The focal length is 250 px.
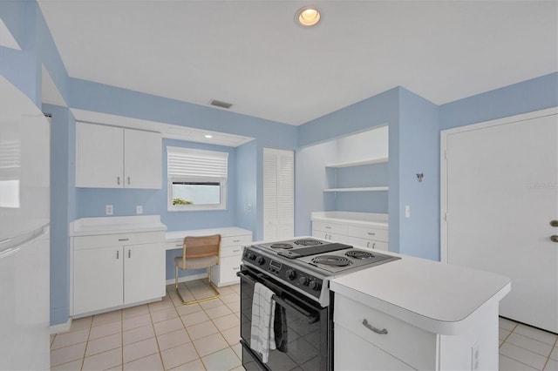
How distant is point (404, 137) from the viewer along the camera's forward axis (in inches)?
104

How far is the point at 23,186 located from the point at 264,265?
1.22 meters

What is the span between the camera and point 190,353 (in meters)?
2.09

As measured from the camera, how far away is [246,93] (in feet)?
9.31

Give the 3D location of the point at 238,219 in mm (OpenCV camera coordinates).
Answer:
(-701, 580, 4250)

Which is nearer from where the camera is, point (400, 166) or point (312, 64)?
point (312, 64)

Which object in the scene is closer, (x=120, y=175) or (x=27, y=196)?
(x=27, y=196)

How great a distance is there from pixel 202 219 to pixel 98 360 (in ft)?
7.19

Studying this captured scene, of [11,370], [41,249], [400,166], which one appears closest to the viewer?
[11,370]

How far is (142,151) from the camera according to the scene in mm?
3182

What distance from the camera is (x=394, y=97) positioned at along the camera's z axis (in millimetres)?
2648

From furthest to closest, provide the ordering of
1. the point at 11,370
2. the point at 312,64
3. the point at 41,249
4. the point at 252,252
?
1. the point at 312,64
2. the point at 252,252
3. the point at 41,249
4. the point at 11,370

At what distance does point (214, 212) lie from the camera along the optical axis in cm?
410

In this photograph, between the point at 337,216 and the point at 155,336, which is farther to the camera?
the point at 337,216

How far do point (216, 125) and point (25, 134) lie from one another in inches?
103

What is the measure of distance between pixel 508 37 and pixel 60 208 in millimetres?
4133

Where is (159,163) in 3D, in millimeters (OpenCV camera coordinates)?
(-1602, -297, 3285)

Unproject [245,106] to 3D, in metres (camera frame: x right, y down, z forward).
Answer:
(-0.44, -1.04, 3.25)

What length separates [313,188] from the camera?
169 inches

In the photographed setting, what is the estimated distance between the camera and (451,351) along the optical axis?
2.81 feet

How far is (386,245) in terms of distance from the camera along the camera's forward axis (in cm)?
301

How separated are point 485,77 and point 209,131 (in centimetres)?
311

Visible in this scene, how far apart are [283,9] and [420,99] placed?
2.09 meters
